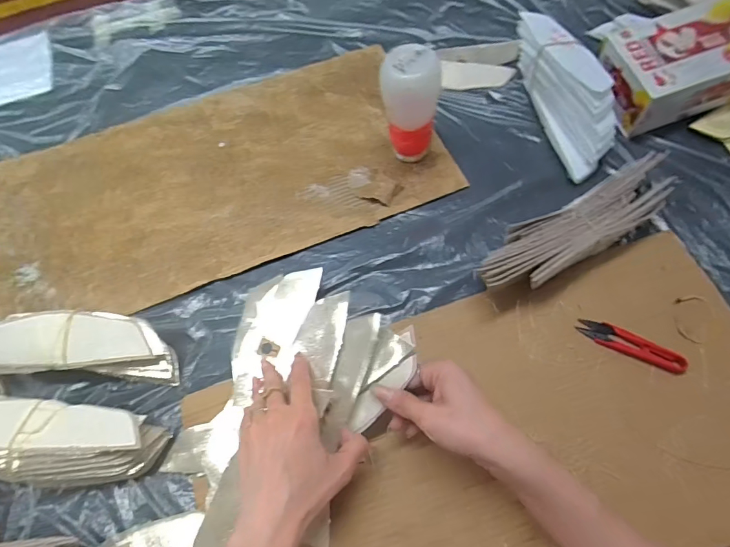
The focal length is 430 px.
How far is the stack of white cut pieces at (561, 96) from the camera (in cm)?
54.2
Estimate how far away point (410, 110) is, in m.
0.48
